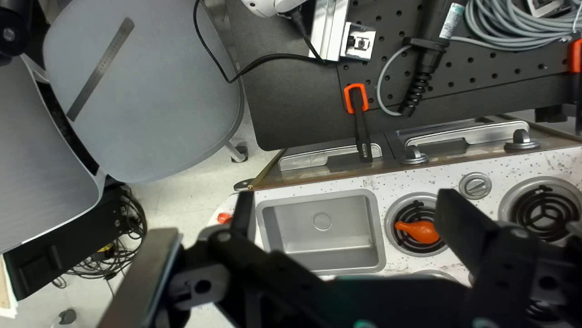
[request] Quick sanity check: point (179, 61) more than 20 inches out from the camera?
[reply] Yep.
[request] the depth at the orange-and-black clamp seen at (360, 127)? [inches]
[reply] 17.6
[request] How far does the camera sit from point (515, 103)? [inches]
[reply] 16.6
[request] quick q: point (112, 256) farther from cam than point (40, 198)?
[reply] Yep.
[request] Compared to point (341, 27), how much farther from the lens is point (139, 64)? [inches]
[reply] 14.2
